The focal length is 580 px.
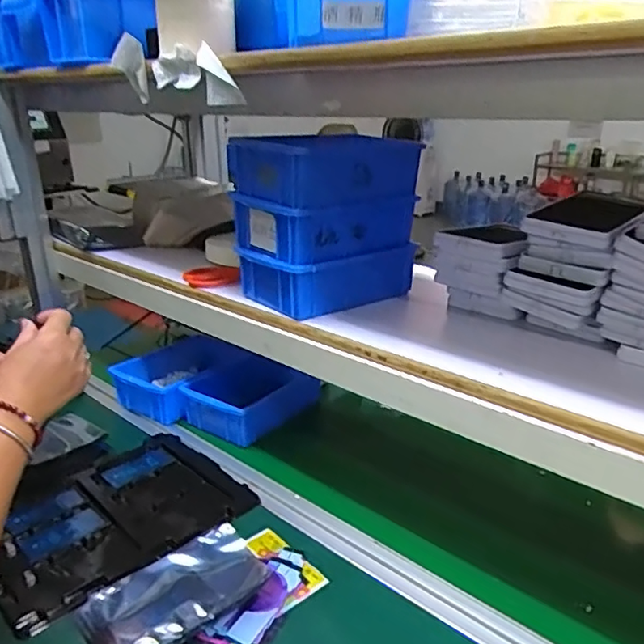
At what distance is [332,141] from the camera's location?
0.61m

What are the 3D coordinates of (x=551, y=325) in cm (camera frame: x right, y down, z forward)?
(24.1, 0.4, 61.0)

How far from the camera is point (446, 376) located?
518 mm

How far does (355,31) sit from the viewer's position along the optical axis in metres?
0.50

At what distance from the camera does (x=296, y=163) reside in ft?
1.90

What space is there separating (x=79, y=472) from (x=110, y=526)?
0.350 feet

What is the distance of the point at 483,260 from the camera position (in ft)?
2.01

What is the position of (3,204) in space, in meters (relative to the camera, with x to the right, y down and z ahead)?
(-0.458, -0.170, 0.851)

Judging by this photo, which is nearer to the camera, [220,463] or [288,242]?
[288,242]

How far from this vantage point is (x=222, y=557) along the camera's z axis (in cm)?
58.0

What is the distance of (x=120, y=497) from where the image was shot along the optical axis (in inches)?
28.12

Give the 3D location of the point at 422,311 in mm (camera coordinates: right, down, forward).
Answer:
(120, -13, 693)

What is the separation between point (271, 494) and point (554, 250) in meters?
0.42

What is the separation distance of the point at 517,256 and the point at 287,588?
404 mm

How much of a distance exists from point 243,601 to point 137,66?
21.24 inches

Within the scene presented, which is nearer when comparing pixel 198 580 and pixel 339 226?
pixel 198 580

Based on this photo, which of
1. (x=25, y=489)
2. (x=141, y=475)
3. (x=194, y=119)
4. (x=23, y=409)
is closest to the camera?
(x=23, y=409)

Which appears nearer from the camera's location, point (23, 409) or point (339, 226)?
point (23, 409)

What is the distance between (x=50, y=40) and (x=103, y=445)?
50.7cm

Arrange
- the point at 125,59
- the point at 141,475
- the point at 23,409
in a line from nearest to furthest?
1. the point at 23,409
2. the point at 125,59
3. the point at 141,475

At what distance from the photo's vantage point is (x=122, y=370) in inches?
36.00

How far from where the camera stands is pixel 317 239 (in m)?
0.62

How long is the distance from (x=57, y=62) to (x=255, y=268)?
0.34m
